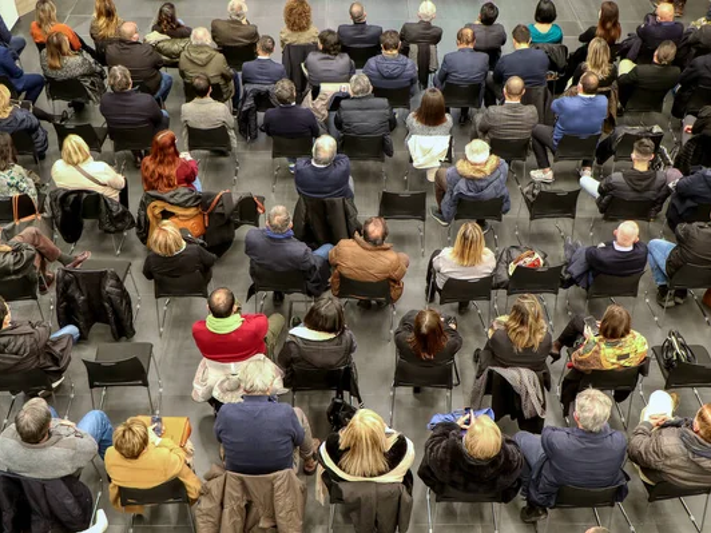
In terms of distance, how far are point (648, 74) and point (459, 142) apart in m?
2.22

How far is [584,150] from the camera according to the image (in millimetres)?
9154

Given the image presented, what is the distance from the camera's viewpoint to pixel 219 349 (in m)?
6.82

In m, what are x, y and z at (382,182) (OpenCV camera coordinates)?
(0.30, -0.91, 9.89)

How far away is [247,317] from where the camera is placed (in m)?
6.93

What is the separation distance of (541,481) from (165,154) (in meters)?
4.43

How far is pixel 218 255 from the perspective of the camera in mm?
8844

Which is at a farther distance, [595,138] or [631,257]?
[595,138]

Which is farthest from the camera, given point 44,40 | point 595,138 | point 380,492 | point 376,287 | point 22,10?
point 22,10

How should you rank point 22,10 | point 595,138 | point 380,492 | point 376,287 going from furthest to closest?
point 22,10 → point 595,138 → point 376,287 → point 380,492

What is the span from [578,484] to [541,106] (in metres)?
5.39

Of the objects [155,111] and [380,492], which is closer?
[380,492]

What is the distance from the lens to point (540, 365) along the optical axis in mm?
6835

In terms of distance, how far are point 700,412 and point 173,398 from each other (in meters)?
4.06

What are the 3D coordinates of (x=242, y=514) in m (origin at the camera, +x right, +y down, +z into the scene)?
(-0.74, 1.63, 5.97)

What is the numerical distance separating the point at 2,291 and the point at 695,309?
6.16 metres

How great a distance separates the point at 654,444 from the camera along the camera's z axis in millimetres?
6093

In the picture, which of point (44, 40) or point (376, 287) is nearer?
point (376, 287)

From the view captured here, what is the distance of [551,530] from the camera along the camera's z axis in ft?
21.5

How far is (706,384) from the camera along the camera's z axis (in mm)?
6859

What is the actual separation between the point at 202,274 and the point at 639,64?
5.91 metres

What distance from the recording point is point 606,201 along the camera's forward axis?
27.9ft

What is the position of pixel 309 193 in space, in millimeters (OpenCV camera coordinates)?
(-433, -690, 8553)
